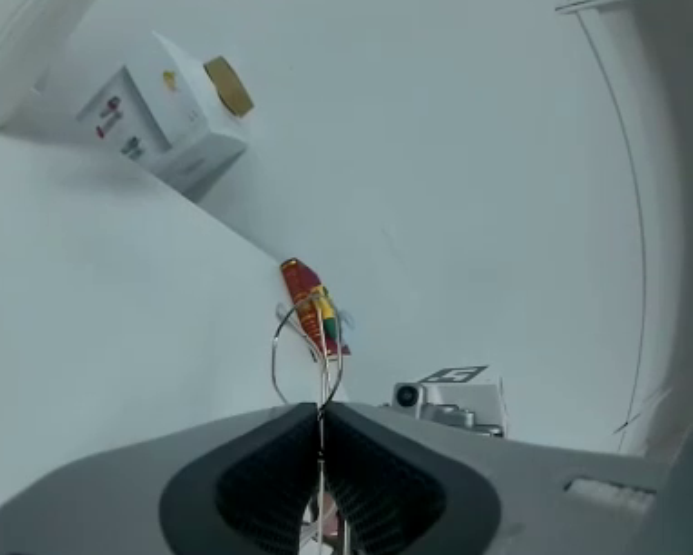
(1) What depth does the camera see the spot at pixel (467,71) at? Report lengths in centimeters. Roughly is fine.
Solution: It's 72 cm away.
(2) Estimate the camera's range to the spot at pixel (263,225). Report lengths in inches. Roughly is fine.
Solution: Depth: 34 in.
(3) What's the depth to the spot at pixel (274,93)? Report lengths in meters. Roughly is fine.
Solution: That's 0.71 m.
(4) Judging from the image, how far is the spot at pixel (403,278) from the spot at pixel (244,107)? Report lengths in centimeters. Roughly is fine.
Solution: 72 cm or so.
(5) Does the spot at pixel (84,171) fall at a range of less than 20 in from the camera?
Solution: yep
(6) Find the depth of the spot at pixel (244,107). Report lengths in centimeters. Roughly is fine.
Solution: Somewhere near 61 cm.
